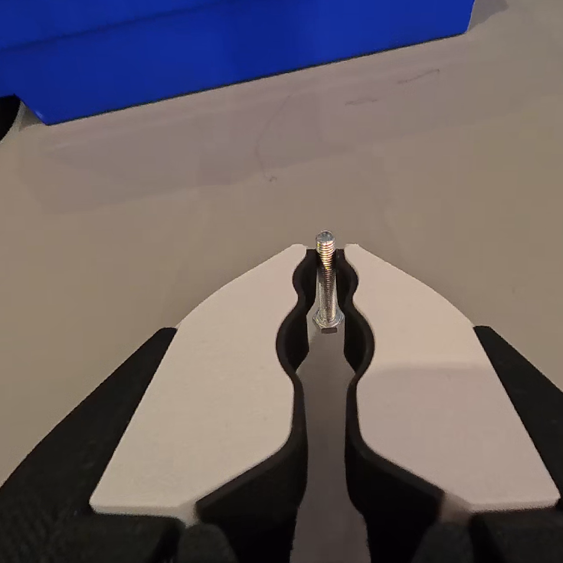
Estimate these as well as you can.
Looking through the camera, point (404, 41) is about 27.6 centimeters away.
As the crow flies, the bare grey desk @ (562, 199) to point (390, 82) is 11.9 centimeters.
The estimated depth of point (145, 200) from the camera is 25.4 centimeters.
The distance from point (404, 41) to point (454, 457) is 27.4 centimeters.
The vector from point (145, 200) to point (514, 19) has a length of 24.6 centimeters.
